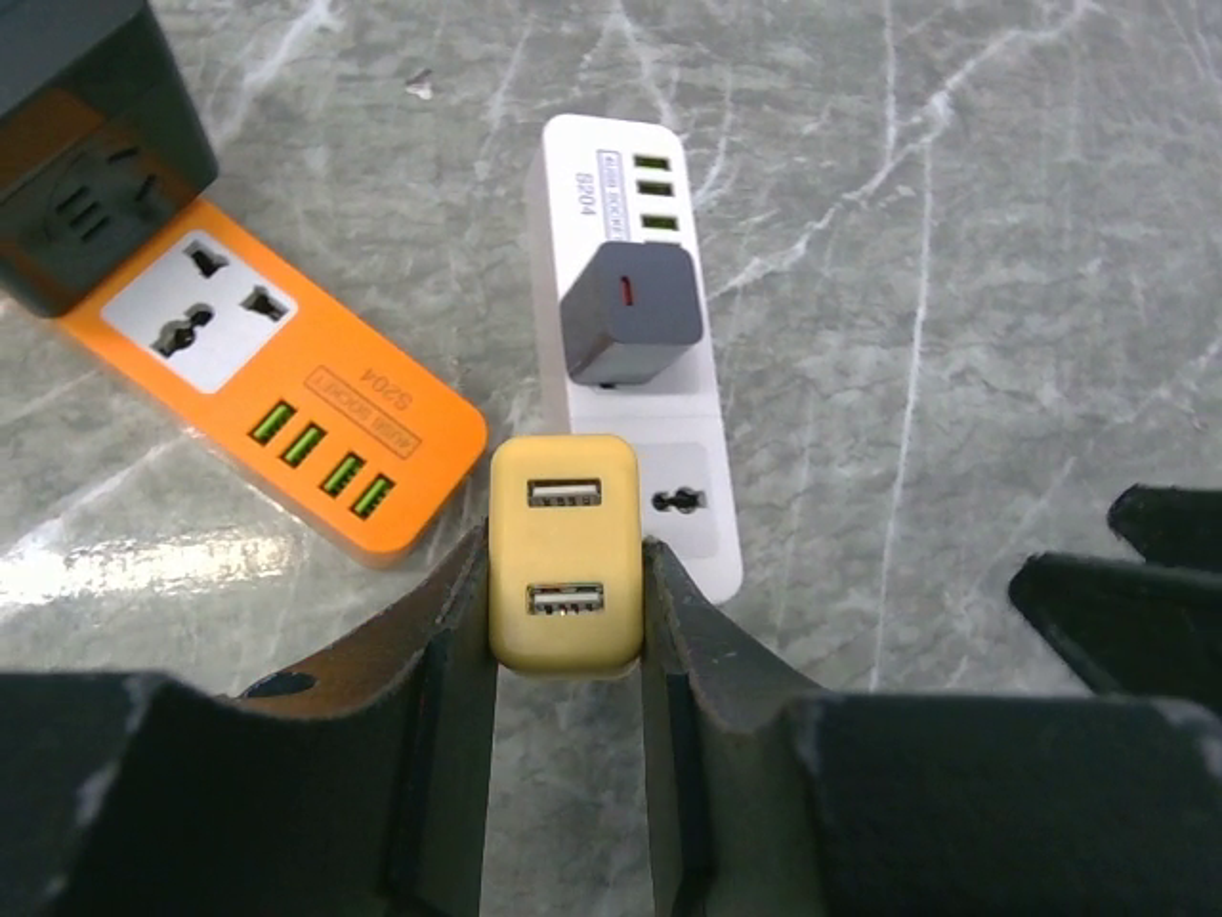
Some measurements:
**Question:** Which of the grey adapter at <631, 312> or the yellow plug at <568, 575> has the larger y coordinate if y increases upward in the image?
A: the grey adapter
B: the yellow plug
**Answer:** A: the grey adapter

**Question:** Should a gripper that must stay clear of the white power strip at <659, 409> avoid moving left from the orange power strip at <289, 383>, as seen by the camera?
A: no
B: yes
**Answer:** A: no

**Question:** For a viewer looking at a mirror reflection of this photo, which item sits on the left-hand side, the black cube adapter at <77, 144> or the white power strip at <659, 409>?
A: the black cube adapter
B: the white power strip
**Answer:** B: the white power strip

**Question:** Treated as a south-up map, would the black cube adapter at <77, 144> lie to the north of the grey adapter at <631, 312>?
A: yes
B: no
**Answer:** B: no

